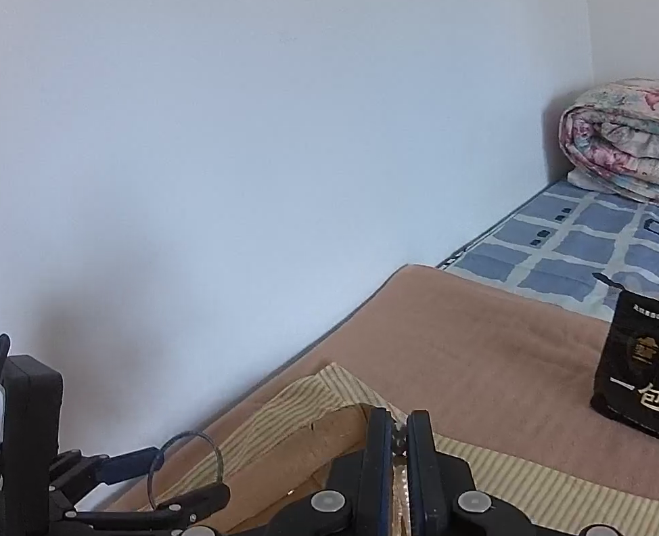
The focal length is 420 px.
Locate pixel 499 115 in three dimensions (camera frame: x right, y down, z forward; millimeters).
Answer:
(365, -350, 831)

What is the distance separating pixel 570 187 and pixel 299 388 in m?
0.959

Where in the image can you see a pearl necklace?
(402, 500)

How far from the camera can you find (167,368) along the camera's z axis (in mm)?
487

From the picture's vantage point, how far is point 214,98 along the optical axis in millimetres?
445

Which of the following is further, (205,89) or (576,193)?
(576,193)

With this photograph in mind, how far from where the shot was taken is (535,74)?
90.2cm

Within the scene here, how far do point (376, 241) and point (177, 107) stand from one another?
1.263ft

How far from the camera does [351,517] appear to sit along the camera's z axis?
0.233 feet

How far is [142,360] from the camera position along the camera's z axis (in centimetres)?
46.3

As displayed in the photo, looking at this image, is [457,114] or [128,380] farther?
[457,114]

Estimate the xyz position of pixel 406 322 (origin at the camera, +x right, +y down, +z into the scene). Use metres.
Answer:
(0.116, 0.081, 0.614)

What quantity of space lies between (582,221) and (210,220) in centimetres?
79.7

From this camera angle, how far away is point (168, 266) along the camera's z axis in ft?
1.520

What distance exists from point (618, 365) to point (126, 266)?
54.5 centimetres

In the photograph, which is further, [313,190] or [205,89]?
[313,190]

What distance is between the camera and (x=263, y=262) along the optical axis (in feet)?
1.808

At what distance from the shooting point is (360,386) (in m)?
0.511
